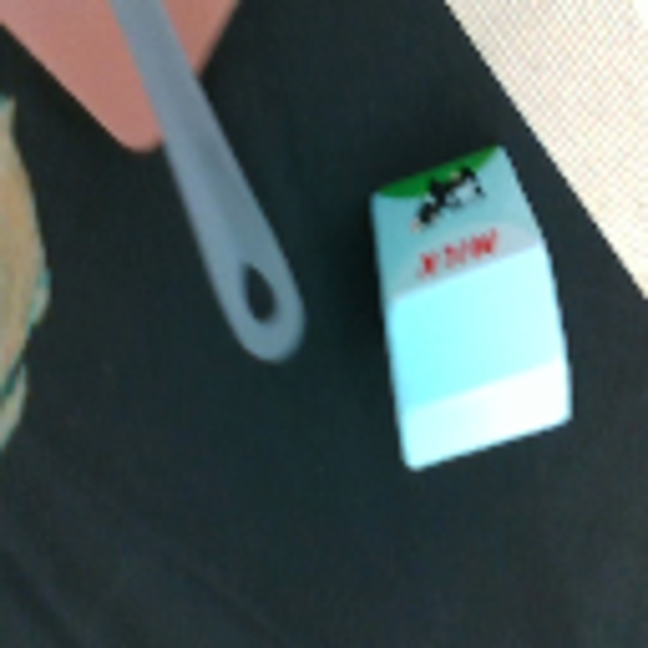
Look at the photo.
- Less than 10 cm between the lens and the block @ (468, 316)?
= No.
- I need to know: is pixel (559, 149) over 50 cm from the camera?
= No.
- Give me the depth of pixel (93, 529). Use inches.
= 10.6
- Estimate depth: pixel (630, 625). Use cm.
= 29.4
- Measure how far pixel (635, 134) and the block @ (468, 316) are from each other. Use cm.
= 7.6
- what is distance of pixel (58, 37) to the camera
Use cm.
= 18.7
